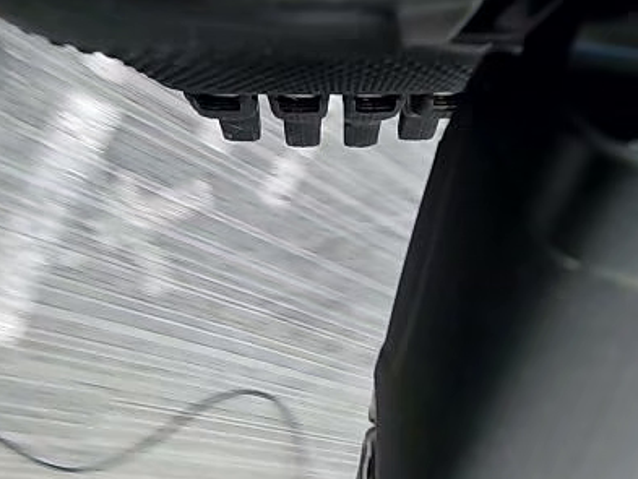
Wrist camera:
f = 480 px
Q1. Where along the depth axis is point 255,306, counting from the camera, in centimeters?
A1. 81.7

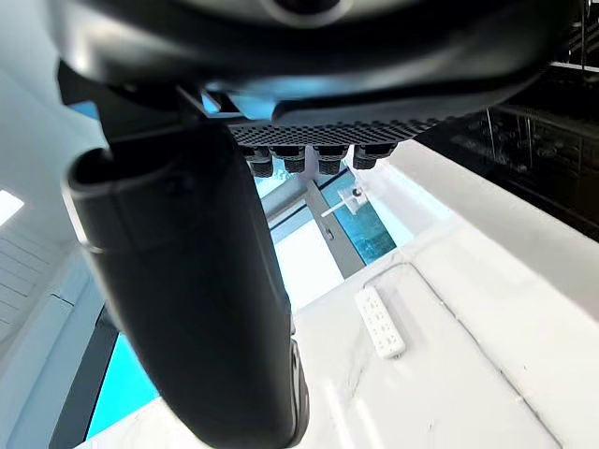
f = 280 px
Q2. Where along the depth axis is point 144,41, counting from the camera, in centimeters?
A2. 4.1

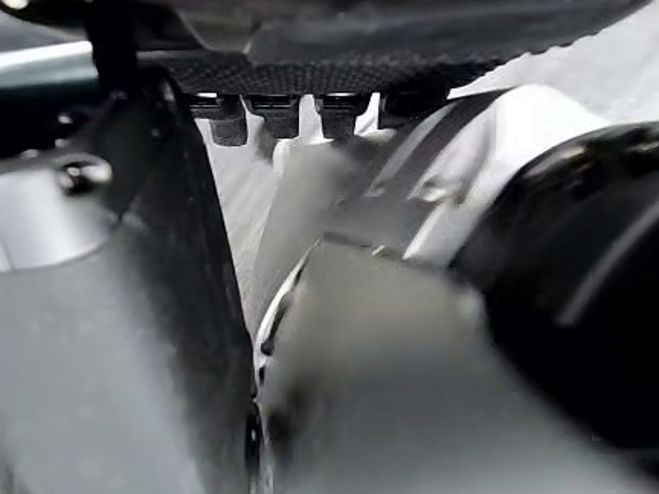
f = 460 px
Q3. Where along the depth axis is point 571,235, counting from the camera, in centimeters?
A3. 7.9

